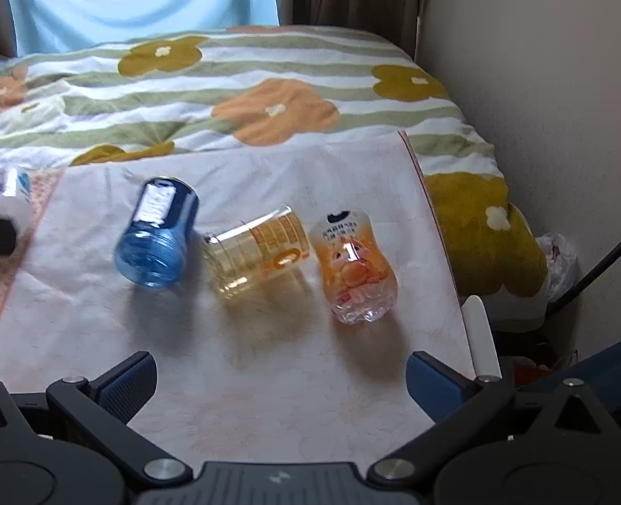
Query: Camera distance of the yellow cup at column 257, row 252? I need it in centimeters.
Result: Maybe 31.2 centimeters.
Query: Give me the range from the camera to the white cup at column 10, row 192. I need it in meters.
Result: Around 0.337 meters.
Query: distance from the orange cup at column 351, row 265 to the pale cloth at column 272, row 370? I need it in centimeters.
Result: Approximately 10.5 centimeters.
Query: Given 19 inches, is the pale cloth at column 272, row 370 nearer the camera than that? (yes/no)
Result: yes
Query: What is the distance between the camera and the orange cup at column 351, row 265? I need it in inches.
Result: It's 12.0 inches away.
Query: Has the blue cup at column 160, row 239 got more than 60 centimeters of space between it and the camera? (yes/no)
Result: no
